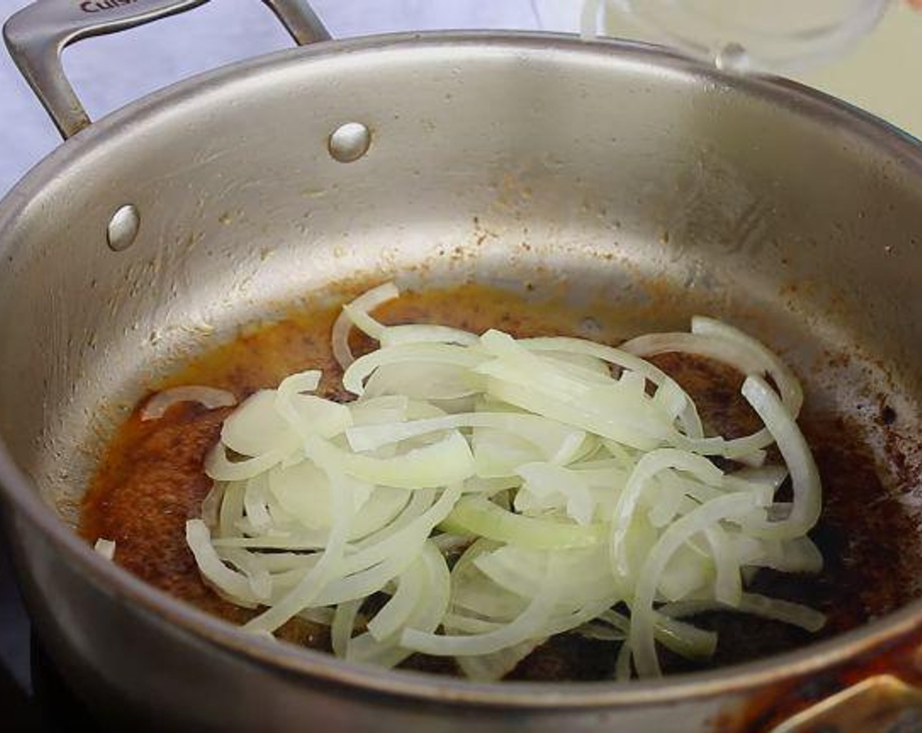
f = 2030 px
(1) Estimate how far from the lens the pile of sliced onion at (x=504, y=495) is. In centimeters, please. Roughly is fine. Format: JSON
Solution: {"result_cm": 54}
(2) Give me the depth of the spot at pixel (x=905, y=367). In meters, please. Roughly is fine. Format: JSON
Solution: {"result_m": 0.59}
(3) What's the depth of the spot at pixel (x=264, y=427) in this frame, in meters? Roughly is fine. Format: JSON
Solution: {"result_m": 0.56}
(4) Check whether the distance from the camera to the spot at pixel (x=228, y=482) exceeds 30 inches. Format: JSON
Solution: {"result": false}
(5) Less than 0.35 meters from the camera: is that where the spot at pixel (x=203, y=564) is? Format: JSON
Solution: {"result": false}
